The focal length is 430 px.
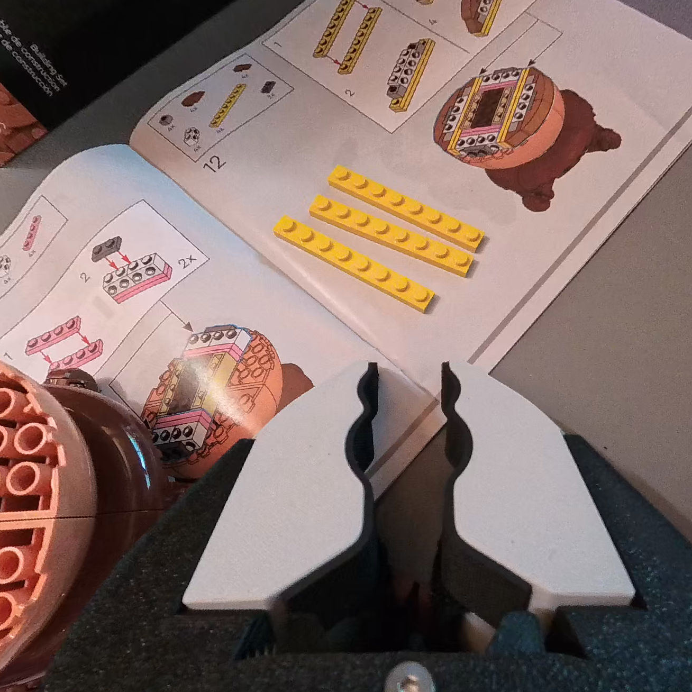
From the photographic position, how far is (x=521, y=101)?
0.598ft

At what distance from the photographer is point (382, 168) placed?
0.593 feet

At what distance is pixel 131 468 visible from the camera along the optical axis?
123 mm

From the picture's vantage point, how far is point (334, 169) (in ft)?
0.59

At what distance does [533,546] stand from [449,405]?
0.06m

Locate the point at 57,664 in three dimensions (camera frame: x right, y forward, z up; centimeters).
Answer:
(-3.7, 5.8, -4.3)

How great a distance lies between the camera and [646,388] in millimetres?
129

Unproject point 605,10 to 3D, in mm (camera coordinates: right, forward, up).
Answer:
(119, 194, 149)

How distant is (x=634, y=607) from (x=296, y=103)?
0.693ft

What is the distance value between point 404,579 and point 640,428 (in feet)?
0.30

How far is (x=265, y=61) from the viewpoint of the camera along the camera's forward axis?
21.2 centimetres

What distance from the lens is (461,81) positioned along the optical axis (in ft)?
0.63

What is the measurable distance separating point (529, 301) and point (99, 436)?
141 mm

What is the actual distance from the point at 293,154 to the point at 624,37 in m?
0.15

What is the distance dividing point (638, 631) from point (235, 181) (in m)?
0.19

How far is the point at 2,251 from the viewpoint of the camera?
0.19m

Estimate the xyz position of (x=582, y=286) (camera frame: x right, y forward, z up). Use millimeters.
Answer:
(87, 147, 21)

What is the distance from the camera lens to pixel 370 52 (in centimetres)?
20.5
